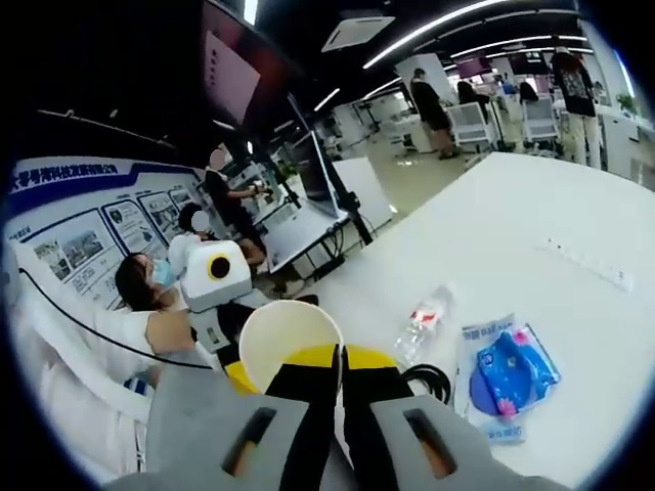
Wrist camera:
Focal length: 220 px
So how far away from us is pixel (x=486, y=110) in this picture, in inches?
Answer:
80.5 inches
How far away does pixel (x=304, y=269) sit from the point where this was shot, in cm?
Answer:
214.4 centimeters
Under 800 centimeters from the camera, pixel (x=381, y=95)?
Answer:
Yes
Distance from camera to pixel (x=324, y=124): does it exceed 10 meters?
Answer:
No
